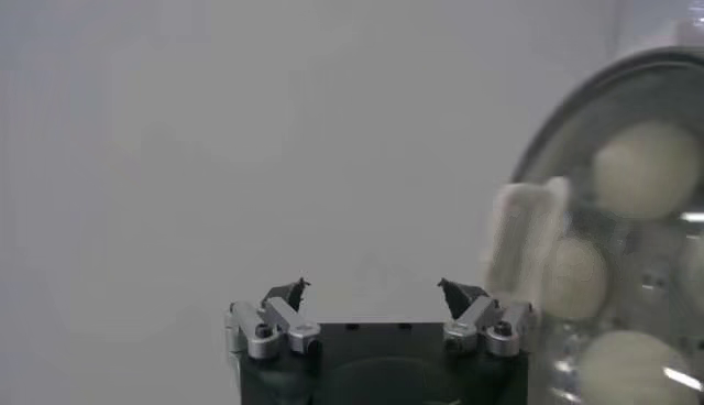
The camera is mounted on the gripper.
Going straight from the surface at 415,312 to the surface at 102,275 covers 17 inches.
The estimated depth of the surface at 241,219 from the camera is 21 inches.
